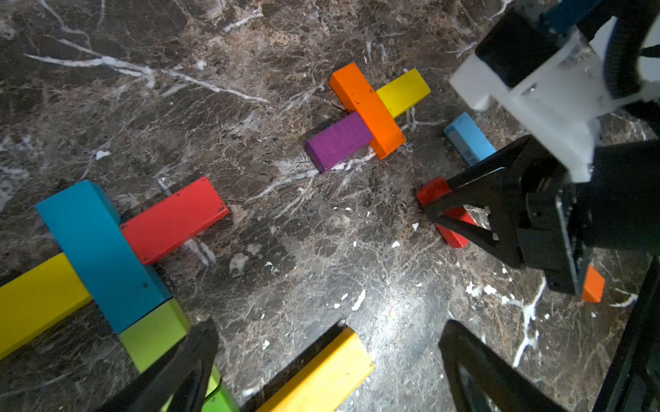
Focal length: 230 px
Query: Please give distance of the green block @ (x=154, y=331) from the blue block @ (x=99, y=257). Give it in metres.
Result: approx. 0.054 m
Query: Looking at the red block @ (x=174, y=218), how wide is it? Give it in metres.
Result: approx. 0.031 m
